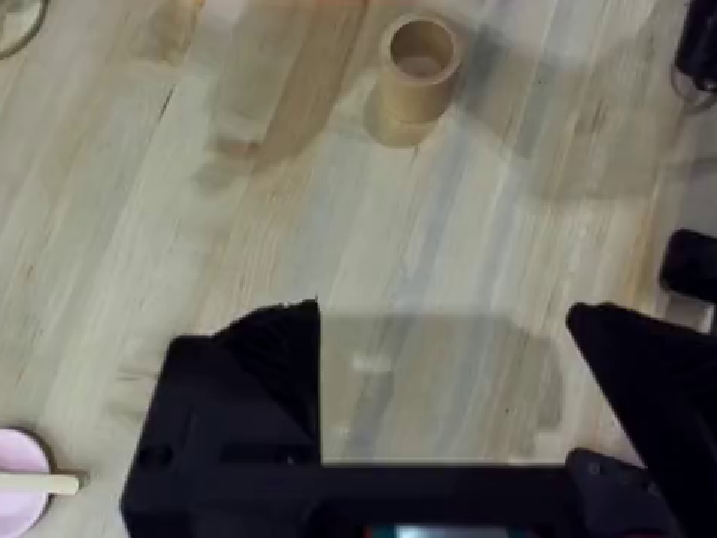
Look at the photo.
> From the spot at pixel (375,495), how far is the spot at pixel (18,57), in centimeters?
Looks like 52.7 cm.
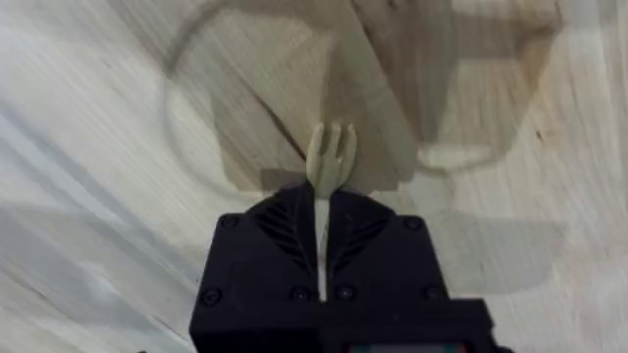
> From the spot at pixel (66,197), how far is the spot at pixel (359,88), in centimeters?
Looks like 18.2 cm.
